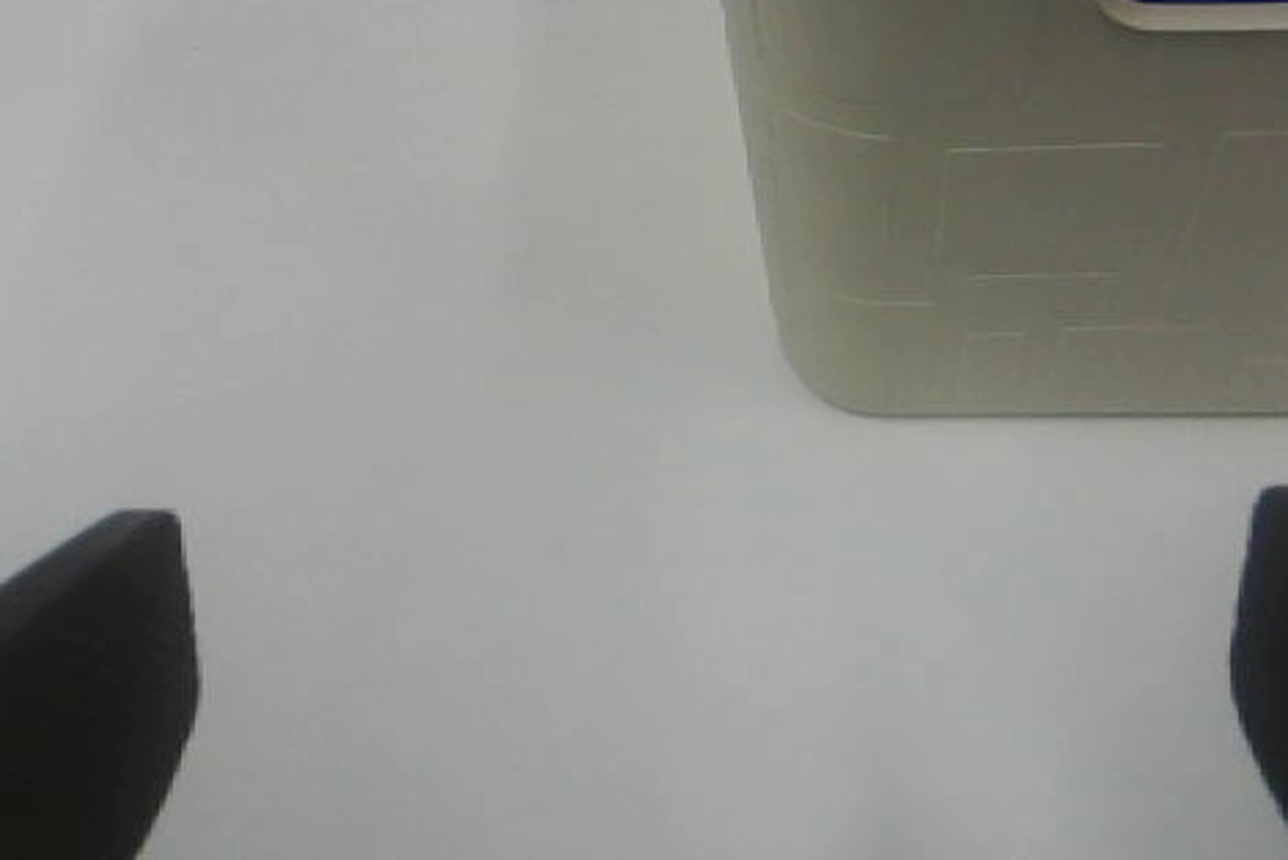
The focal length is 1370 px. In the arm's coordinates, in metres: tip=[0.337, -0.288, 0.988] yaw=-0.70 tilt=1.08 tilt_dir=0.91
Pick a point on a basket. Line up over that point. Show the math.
Basket: pixel (1116, 179)
Going straight down, the gripper lands: below the picture
Error right in the picture ≈ 0.088 m
Error up in the picture ≈ 0.155 m
Picture right, in the arm's axes = (cos(yaw), sin(yaw)) = (cos(-0.70), sin(-0.70)) = (0.765, -0.644)
Picture up, in the arm's axes = (-sin(yaw), cos(yaw)) = (0.644, 0.765)
Move = error right * picture right + error up * picture up = 0.088 * (0.765, -0.644) + 0.155 * (0.644, 0.765) = (0.167, 0.062) m
Target = tip + move = (0.337, -0.288) + (0.167, 0.062) = (0.504, -0.226) m
Distance to move = sqrt(0.167^2 + 0.062^2) = 0.178 m
Lined up to begin with (within 0.02 m)? 0.178 >= 0.02, so no
